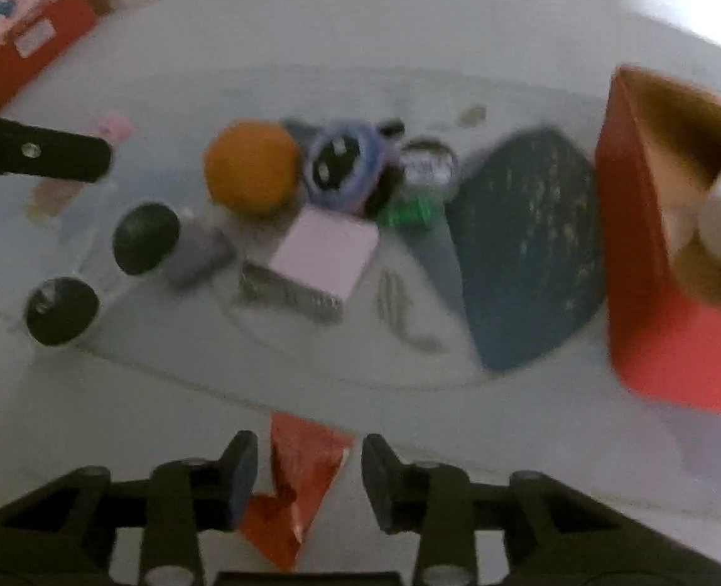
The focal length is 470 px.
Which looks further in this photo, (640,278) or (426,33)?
(426,33)

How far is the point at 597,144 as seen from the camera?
26.4 centimetres

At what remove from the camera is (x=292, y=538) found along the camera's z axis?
5.24 inches

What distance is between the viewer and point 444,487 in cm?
8.4

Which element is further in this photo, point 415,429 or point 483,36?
point 483,36

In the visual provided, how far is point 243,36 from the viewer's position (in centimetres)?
44.6

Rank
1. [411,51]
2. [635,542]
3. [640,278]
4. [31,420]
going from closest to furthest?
[635,542] → [640,278] → [31,420] → [411,51]

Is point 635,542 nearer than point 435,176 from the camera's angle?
Yes

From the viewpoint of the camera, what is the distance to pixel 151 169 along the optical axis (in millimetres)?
312

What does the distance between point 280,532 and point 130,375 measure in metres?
0.123

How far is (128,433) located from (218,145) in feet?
0.504

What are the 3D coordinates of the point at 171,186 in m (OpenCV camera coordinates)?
(-0.127, -0.075, 0.296)

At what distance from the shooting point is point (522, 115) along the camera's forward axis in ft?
0.990

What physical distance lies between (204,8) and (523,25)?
1.398ft

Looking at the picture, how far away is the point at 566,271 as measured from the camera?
8.66 inches

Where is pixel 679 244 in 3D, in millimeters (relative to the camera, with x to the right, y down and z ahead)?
(188, -32, 227)

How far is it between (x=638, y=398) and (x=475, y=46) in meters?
0.331

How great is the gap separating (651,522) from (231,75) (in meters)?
0.444

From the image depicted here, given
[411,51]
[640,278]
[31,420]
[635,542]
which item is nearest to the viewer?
[635,542]

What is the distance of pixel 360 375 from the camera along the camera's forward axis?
0.198m

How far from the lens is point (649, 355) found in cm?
16.0

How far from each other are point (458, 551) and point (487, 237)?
0.195 metres

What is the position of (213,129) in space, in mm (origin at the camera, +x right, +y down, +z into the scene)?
(-110, -127, 331)
